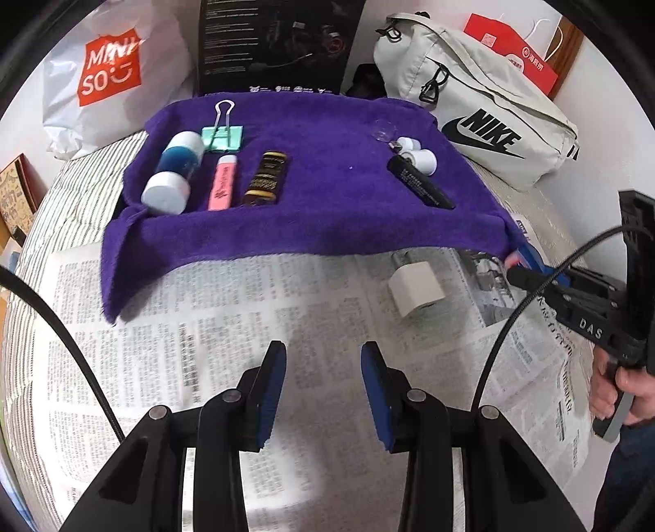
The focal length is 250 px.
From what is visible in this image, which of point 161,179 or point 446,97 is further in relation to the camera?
point 446,97

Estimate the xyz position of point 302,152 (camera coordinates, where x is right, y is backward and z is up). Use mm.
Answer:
(-20, -221, 129)

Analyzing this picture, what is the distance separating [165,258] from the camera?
0.138 metres

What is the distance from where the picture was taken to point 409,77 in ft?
0.796

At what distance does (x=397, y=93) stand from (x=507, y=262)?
0.286 m

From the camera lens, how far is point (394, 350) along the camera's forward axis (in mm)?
151

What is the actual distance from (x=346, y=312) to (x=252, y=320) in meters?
0.058

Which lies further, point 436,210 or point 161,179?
point 436,210

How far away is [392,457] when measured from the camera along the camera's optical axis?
0.378 feet

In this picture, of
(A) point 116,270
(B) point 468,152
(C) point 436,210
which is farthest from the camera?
(B) point 468,152

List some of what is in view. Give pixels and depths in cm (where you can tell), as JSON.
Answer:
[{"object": "orange logo", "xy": [111, 70]}, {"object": "pink flat eraser-like stick", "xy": [223, 182], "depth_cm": 17.0}, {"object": "mint-green binder clip", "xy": [223, 133], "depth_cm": 19.7}, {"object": "black printed box", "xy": [278, 45]}, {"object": "red paper bag", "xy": [512, 53]}, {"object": "printed newspaper sheet", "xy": [246, 319], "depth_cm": 14.4}]

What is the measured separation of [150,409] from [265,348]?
0.080m

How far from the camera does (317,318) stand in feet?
0.501

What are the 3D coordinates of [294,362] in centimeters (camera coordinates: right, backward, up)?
(-1.7, -13.7, -4.5)

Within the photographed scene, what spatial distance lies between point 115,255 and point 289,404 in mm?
128

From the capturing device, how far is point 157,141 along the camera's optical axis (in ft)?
0.553

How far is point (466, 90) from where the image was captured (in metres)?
0.221

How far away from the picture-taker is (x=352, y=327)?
0.153m
